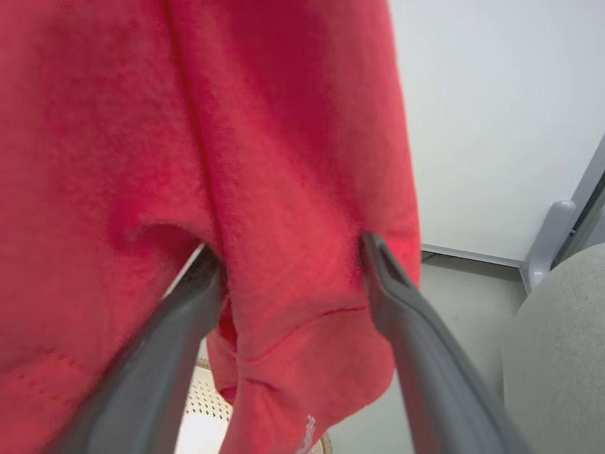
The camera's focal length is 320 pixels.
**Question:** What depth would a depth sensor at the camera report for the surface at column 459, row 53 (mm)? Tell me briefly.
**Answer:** I'd estimate 487 mm.

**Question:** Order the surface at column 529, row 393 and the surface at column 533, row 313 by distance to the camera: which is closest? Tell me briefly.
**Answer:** Going with the surface at column 529, row 393.

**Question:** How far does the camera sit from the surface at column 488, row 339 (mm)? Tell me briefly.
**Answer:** 615 mm, roughly.

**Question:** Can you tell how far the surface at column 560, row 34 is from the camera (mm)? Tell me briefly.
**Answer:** I'd say 432 mm.

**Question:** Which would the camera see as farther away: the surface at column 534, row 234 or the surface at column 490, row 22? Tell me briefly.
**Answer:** The surface at column 534, row 234 lies farther out.

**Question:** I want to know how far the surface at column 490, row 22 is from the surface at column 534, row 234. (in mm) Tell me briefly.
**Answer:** That's roughly 405 mm.

